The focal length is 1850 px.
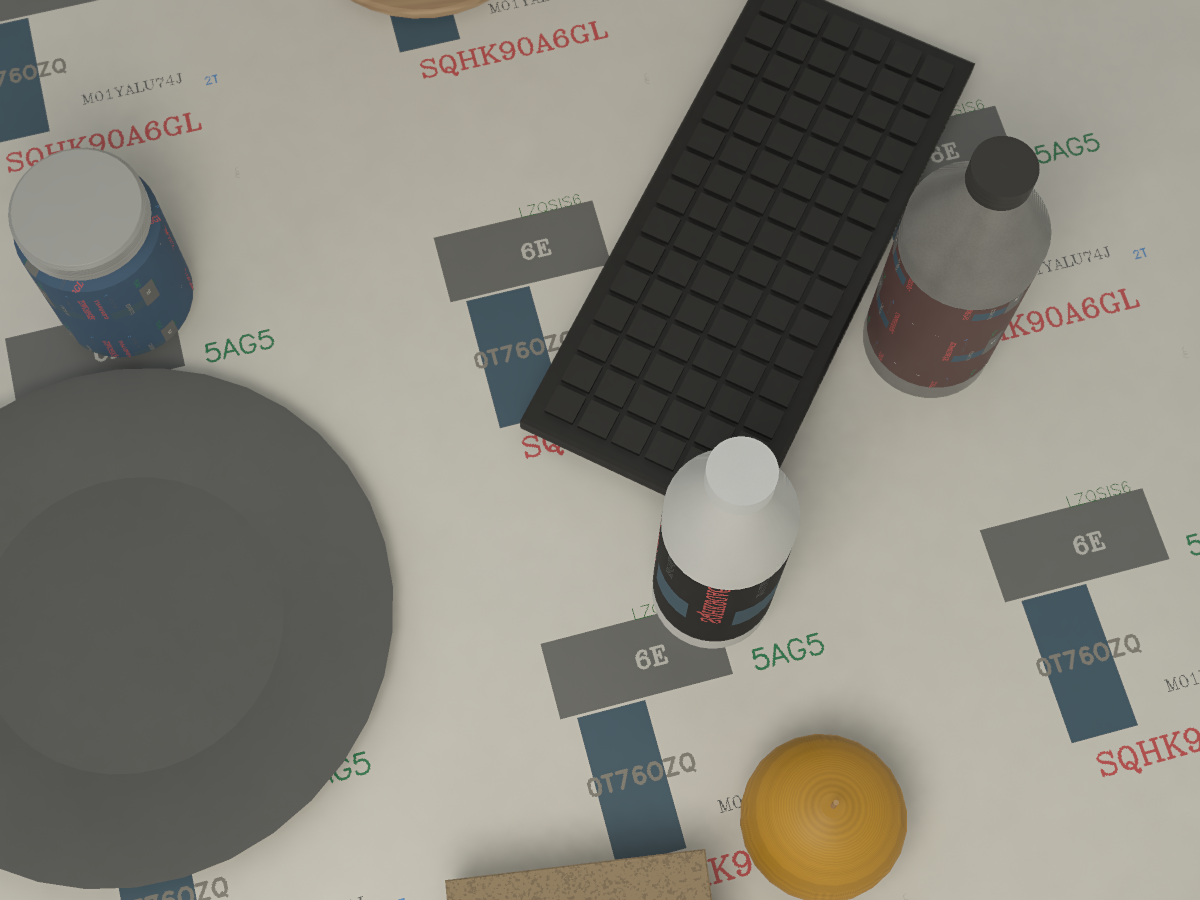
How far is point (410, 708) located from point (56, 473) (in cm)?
21.9

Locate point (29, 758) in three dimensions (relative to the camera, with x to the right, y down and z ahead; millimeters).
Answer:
(-277, 150, 895)

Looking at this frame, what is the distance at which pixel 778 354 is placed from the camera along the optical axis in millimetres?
961

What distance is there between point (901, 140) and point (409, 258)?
0.901 feet

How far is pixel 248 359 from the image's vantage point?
972 mm

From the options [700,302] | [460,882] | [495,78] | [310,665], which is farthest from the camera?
[495,78]

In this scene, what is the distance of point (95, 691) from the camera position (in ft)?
2.978

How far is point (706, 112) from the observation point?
1005 millimetres

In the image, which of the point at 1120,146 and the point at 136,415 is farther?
the point at 1120,146

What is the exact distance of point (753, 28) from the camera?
3.357ft

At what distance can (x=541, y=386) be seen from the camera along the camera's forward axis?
954 mm

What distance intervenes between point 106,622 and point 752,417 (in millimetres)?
341

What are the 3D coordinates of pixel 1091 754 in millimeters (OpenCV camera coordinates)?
(242, 150, 907)

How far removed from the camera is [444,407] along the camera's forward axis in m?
0.964

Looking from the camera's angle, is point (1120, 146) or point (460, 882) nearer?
point (460, 882)

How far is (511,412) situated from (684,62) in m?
0.230

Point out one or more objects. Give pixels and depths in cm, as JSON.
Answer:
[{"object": "plate", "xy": [175, 624], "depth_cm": 91.9}, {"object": "bottle", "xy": [958, 270], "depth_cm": 83.8}]

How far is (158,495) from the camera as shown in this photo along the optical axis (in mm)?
942
